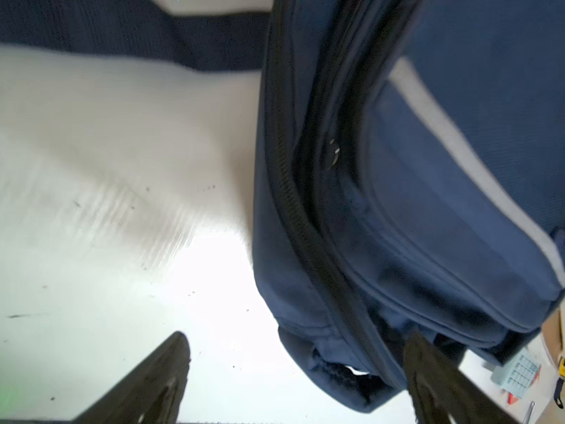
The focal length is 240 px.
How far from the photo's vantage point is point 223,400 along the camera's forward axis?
180mm

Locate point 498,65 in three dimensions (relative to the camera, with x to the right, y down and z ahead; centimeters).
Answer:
(11.1, -7.0, 11.3)

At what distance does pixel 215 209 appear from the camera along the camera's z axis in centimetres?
14.3

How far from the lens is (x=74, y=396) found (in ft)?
0.48

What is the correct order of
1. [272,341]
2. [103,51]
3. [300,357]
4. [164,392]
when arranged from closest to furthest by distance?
[164,392], [103,51], [300,357], [272,341]

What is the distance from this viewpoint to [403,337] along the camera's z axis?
0.482 feet

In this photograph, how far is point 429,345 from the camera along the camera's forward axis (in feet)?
0.26

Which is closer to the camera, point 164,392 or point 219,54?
point 164,392

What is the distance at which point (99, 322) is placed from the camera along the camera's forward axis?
0.457ft

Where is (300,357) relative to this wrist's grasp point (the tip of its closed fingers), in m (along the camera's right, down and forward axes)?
(0.005, 0.030, 0.046)

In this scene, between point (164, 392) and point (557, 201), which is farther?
point (557, 201)

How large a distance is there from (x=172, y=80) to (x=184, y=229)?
0.238 feet

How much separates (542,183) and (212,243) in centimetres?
21.8

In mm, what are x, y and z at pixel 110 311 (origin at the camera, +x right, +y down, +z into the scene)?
(-96, 52, 140)

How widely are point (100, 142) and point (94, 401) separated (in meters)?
0.14

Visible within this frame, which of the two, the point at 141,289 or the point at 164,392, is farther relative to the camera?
the point at 141,289

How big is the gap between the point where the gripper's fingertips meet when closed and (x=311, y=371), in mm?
62

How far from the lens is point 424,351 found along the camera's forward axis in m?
0.08

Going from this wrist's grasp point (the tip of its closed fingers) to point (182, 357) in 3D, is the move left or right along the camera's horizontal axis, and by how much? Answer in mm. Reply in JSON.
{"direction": "left", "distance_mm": 44}

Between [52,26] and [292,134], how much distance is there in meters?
0.10

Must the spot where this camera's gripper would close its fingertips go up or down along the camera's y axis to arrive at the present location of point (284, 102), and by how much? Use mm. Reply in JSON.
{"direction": "up", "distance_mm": 97}

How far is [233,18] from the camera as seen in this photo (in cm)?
11.8

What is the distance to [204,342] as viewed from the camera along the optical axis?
164mm

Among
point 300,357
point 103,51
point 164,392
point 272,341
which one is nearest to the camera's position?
point 164,392

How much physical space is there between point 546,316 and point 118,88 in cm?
30.9

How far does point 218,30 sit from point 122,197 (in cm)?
9.2

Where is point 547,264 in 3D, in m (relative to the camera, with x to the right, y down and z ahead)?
(0.189, 0.035, 0.155)
